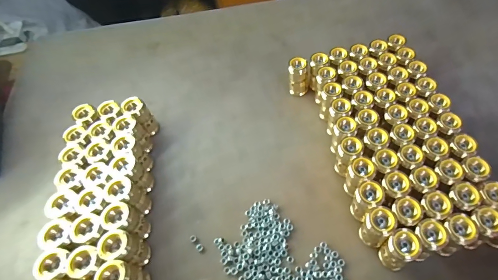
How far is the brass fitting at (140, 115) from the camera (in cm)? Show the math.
Opposite edges: (122, 101), (158, 130)
Actual size ≈ 6.9 cm
Apparent size = √((158 - 122)² + (130 - 101)²) = 46 px
Focal length ≈ 300 px
Distance = focal length · actual size / apparent size = 300 · 6.9 / 46 = 45.0 cm
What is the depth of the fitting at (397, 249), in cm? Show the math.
Opposite edges: (382, 264), (416, 235)
Actual size ≈ 4.9 cm
Apparent size = √((416 - 382)² + (264 - 235)²) = 45 px
Distance = focal length · actual size / apparent size = 300 · 4.9 / 45 = 32.7 cm
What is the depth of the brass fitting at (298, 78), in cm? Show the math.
Opposite edges: (298, 56), (300, 96)
Actual size ≈ 6.4 cm
Apparent size = √((300 - 298)² + (96 - 56)²) = 40 px
Distance = focal length · actual size / apparent size = 300 · 6.4 / 40 = 48.0 cm
